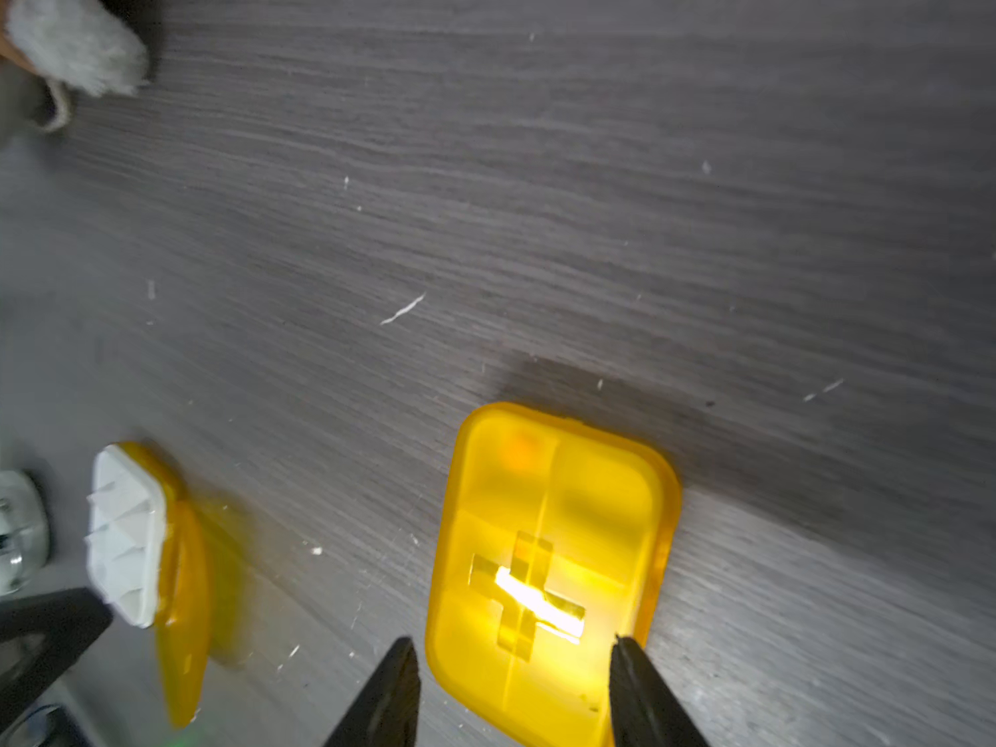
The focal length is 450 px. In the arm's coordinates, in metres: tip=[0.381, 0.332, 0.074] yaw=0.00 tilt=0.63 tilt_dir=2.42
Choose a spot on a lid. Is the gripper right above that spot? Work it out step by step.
Lid: at (565, 500)
Where the gripper would land: (590, 588)
Error right in the picture ≈ -0.008 m
Error up in the picture ≈ 0.022 m
Picture right, in the arm's axes = (cos(yaw), sin(yaw)) = (cos(0.00), sin(0.00)) = (1.000, 0.000)
Picture up, in the arm's axes = (-sin(yaw), cos(yaw)) = (0.000, 1.000)
Move = error right · picture right + error up · picture up = -0.008 · (1.000, 0.000) + 0.022 · (0.000, 1.000) = (-0.008, 0.022) m
Target = tip + move = (0.381, 0.332) + (-0.008, 0.022) = (0.373, 0.354) m
Length of the move = √((-0.008)² + 0.022²) = 0.023 m
Lined up (within 0.02 m)? 0.023 ≥ 0.02, so no
